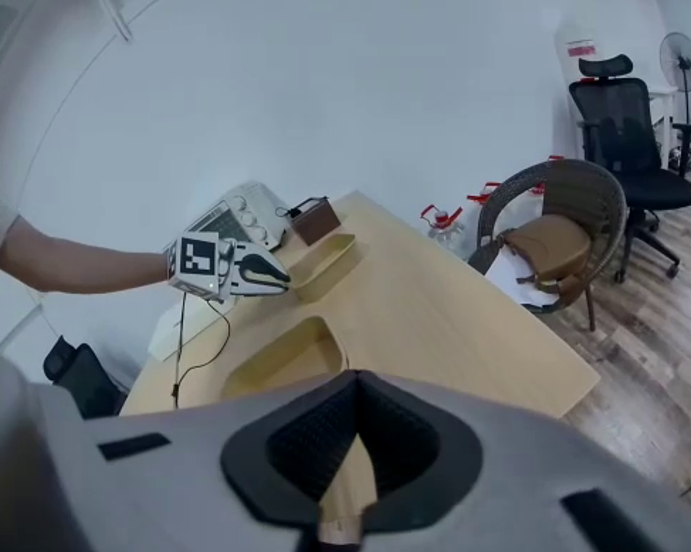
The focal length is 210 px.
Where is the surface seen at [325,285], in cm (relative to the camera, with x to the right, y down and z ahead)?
(-3.6, 1.8, 39.0)

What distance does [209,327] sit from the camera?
1.822 ft

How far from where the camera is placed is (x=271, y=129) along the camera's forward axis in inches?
30.11

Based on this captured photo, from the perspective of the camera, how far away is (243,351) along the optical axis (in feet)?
1.267

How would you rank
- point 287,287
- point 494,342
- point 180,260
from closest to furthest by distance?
point 494,342 → point 180,260 → point 287,287

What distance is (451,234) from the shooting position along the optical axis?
901mm

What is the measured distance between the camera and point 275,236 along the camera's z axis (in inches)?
29.64

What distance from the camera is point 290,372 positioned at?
0.273 m

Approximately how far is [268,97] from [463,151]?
3.075 feet

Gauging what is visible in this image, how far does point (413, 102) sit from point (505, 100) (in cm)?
57.9

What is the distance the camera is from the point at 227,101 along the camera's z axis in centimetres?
67.6

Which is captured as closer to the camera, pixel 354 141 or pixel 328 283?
pixel 328 283

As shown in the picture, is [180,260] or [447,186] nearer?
[180,260]

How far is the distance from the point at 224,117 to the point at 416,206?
3.168ft

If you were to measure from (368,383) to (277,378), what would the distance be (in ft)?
0.740

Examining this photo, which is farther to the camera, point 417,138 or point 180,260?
point 417,138

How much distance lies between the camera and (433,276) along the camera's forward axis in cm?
29.5

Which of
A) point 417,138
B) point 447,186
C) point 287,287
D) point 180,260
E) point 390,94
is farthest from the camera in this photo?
point 447,186

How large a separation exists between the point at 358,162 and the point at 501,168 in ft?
2.697

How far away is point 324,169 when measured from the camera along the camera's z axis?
0.872 metres

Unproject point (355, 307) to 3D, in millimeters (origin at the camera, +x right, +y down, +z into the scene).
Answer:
(15, 49, 330)

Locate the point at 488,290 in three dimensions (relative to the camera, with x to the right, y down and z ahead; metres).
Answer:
(0.171, 0.018, 0.227)

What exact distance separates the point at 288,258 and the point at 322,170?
0.469 meters
